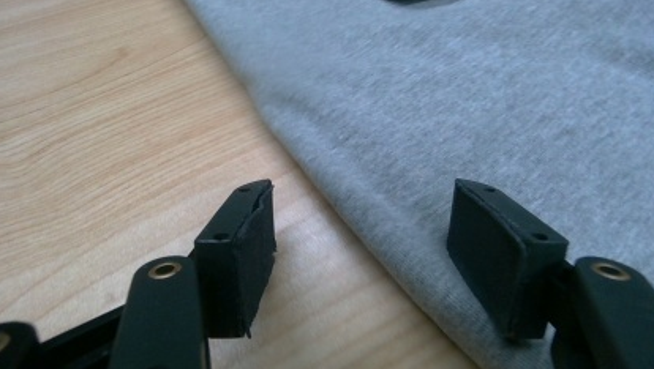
distance from camera to the spot at pixel (544,265): 6.6 cm
camera range to the spot at pixel (337,317): 9.8 cm
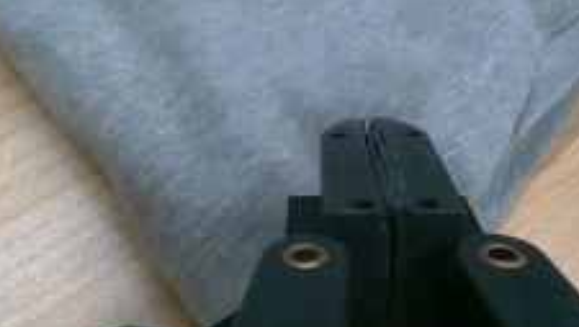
distance from camera to the spot at pixel (564,310): 6.1 cm
camera range to the spot at pixel (93,73): 13.0 cm
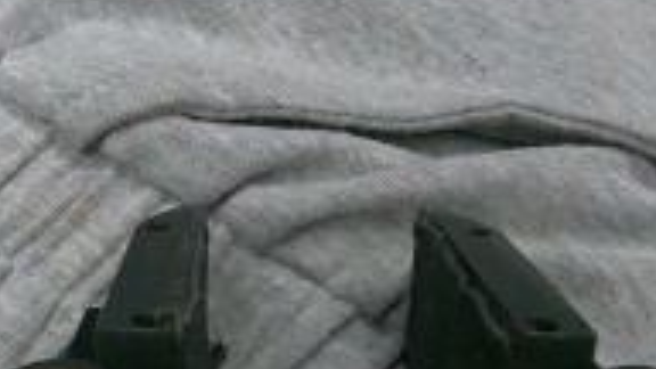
distance from camera to the spot at pixel (162,155): 13.5 cm
camera range to the spot at pixel (462,175): 13.8 cm
